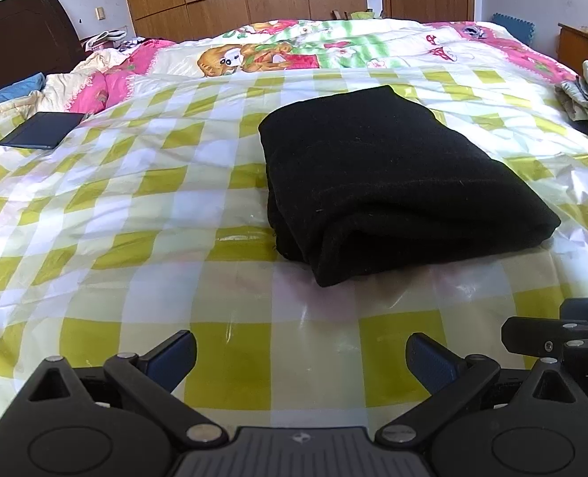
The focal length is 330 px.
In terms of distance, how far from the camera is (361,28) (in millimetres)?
933

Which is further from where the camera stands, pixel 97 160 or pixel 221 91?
pixel 221 91

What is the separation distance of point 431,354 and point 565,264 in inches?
6.74

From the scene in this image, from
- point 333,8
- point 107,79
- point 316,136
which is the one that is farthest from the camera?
point 333,8

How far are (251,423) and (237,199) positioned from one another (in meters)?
0.207

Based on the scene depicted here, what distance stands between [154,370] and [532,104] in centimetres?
64.0

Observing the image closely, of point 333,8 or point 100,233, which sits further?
point 333,8

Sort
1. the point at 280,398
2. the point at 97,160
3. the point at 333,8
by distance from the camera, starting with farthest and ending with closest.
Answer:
the point at 333,8
the point at 97,160
the point at 280,398

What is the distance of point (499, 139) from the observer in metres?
0.362

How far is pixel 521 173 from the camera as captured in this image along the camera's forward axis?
317 millimetres

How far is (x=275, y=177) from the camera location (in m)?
0.254

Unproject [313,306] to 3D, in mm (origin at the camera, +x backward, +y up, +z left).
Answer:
(-207, -43, -12)

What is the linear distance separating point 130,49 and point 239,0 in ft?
3.544

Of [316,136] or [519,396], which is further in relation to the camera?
[316,136]

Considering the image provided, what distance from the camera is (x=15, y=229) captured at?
34.6 centimetres

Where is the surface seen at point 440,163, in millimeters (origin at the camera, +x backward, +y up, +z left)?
(-232, 59, -111)

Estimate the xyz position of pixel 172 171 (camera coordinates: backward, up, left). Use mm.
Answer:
(-366, 79, 141)

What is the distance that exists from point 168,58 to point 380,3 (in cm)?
217.4

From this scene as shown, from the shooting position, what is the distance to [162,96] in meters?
0.592

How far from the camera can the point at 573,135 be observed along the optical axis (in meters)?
0.356

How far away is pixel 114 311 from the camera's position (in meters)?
0.215

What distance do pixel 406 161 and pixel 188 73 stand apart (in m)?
0.796

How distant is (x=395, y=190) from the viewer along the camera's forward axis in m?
0.180
